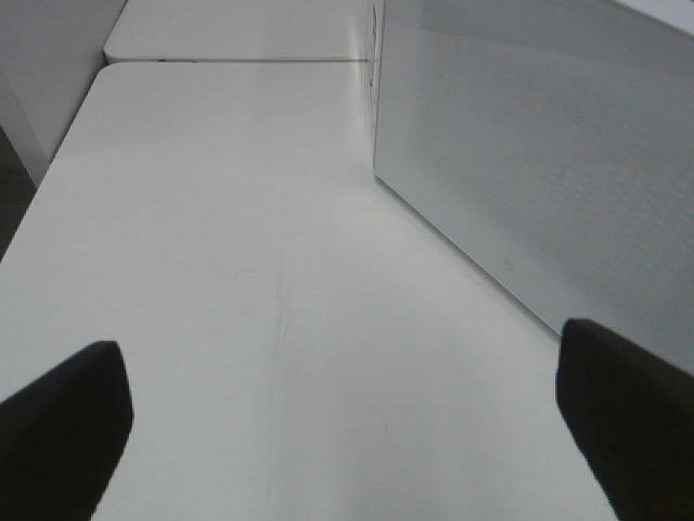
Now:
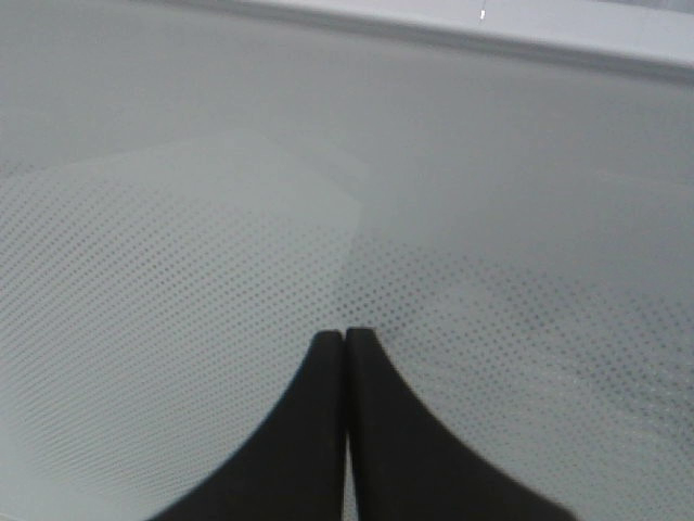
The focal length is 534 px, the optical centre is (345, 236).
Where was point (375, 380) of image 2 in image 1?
on the gripper
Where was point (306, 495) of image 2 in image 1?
on the gripper
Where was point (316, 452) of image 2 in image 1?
on the gripper
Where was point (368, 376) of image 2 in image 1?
on the gripper
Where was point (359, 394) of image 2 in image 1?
on the gripper
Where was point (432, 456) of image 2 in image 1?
on the gripper
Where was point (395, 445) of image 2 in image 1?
on the gripper
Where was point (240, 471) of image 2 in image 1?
on the gripper
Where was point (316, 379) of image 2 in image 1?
on the gripper
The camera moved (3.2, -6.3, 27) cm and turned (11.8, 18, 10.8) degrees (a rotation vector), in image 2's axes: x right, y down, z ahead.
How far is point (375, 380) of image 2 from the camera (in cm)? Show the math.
In image 1: it moves with the camera, so can't triangulate
Depth by eye ≈ 9.3 cm
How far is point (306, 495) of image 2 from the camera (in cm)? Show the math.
In image 1: it moves with the camera, so can't triangulate
Depth by eye ≈ 6.3 cm
